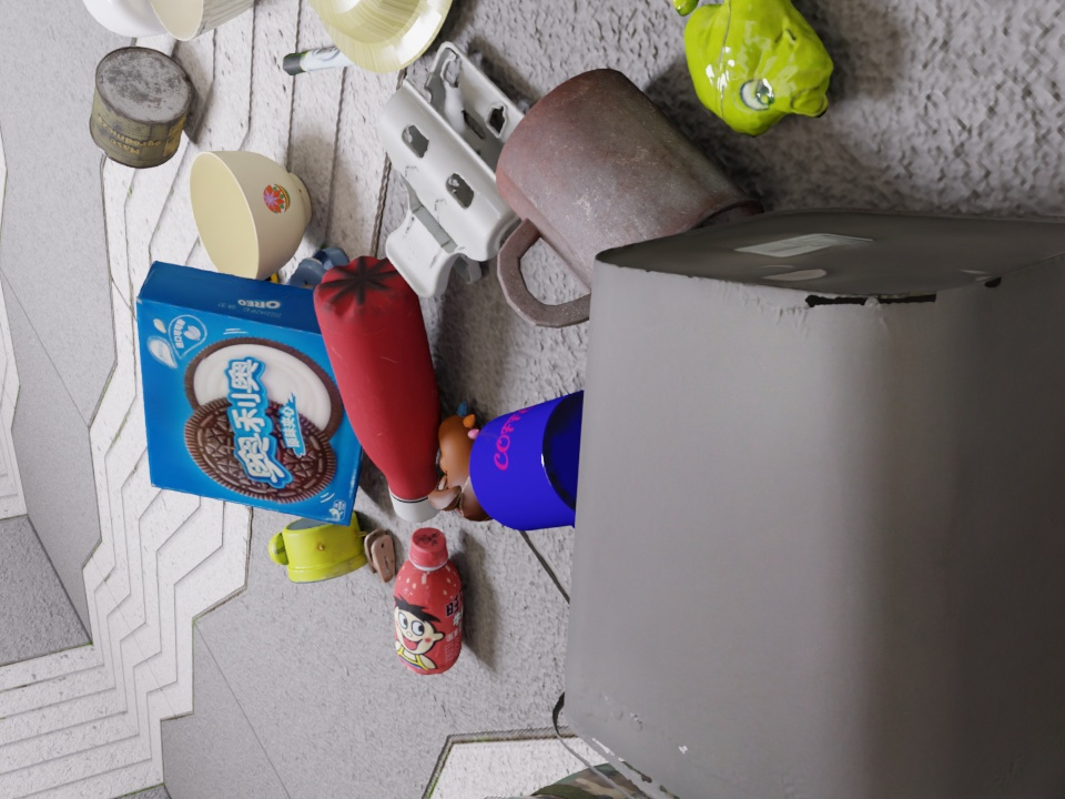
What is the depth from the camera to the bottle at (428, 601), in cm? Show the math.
Edges: (428, 526), (428, 674)
Actual size across the line of sight: about 12.8 cm
Size in pixels = 674 - 526 = 148 px
Focal length: about 1020 px
Depth = focal length * actual size / size in pixels = 1020 * 12.8 / 148 = 88.2 cm
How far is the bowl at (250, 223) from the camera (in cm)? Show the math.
Edges: (252, 152), (252, 279)
Actual size across the line of sight: about 10.8 cm
Size in pixels = 279 - 152 = 127 px
Depth = focal length * actual size / size in pixels = 1020 * 10.8 / 127 = 86.7 cm
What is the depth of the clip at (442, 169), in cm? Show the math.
Edges: (441, 43), (441, 293)
Actual size across the line of sight: about 15.9 cm
Size in pixels = 293 - 43 = 250 px
Depth = focal length * actual size / size in pixels = 1020 * 15.9 / 250 = 64.9 cm
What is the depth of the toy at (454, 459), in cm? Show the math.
Edges: (457, 411), (470, 520)
Actual size across the line of sight: about 8.0 cm
Size in pixels = sqrt((470 - 457)^2 + (520 - 411)^2) = 110 px
Depth = focal length * actual size / size in pixels = 1020 * 8.0 / 110 = 74.2 cm
